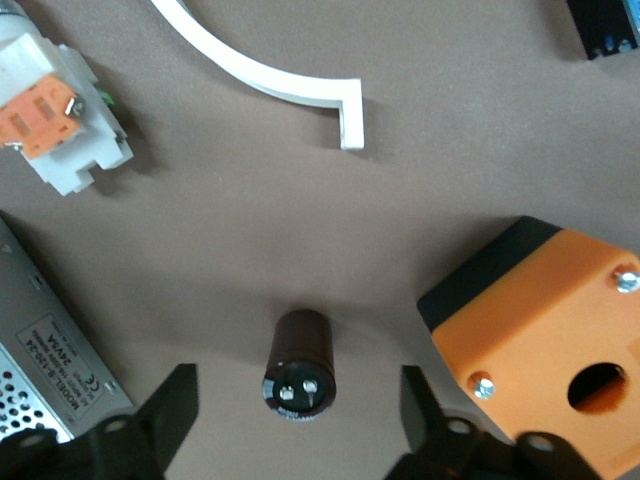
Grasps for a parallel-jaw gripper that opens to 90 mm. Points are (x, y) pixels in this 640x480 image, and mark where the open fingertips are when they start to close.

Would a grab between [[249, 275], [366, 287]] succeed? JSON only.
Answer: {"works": false, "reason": "misses"}

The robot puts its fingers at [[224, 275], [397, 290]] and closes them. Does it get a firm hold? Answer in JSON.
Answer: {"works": false, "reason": "misses"}

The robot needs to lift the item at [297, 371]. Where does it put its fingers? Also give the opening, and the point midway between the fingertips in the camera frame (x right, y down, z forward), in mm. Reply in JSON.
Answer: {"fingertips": [[247, 346], [358, 354]], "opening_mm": 52, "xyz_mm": [-9, 50, 181]}

